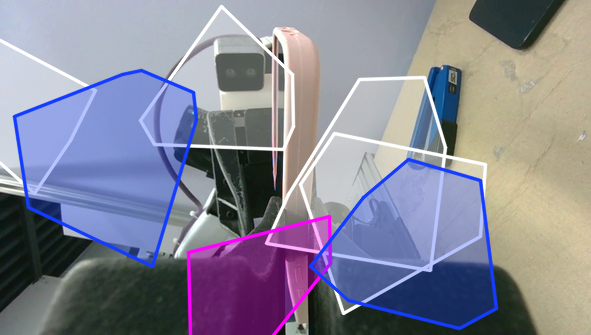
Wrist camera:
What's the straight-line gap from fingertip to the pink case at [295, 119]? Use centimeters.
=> 6.1 cm.
